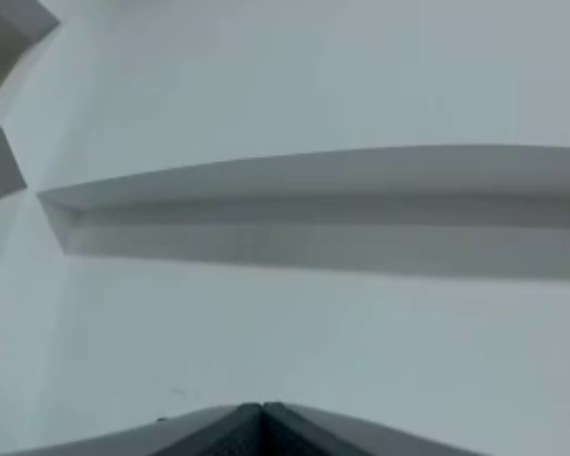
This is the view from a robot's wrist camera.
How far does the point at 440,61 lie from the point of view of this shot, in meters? Approx. 0.454 m.
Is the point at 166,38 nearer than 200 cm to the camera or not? Yes.
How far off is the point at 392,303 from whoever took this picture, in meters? Approx. 0.505 m.
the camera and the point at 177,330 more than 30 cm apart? Yes.
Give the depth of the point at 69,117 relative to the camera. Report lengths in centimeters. Approx. 86.1 cm.
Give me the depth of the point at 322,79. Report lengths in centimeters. Approx. 51.9 cm.
